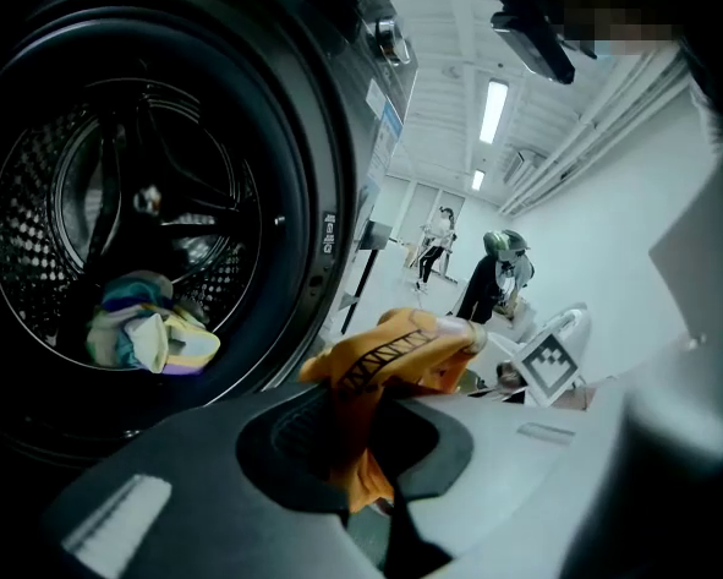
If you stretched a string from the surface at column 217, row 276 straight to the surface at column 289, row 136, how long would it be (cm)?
46.4 cm
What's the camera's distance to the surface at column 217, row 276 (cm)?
42.4 cm
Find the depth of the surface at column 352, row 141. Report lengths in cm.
15.3 cm
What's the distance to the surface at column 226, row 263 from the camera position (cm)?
43.7 cm
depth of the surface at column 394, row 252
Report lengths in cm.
312.5 cm
